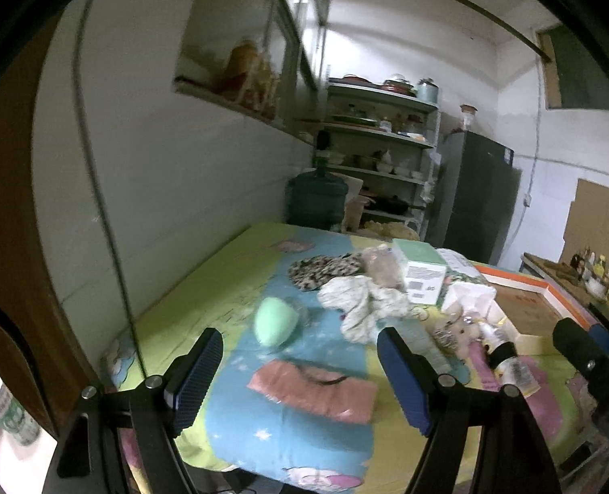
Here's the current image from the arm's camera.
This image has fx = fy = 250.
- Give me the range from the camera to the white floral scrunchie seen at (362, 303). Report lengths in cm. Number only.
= 24.1
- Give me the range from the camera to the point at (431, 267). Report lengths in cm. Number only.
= 29.5
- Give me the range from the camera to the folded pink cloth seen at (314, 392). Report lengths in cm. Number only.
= 15.6
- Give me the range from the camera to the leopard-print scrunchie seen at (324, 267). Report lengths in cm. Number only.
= 31.8
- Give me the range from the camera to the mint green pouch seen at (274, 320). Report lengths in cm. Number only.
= 21.5
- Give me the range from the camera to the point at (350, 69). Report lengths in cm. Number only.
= 194.0
